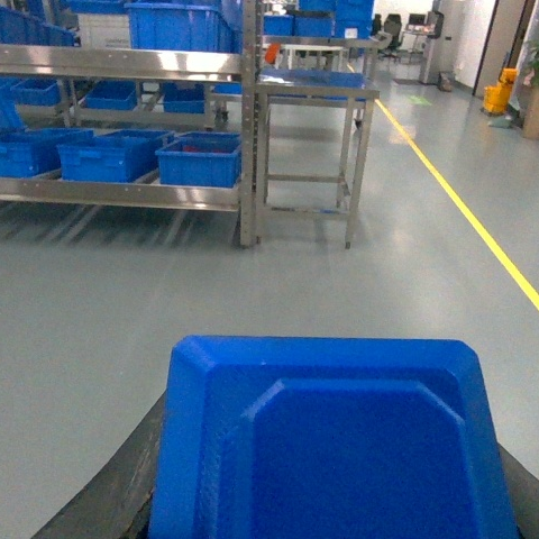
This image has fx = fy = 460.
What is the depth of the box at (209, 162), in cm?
206.1
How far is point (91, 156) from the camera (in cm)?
205.4
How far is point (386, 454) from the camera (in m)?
0.062
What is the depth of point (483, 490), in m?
0.062
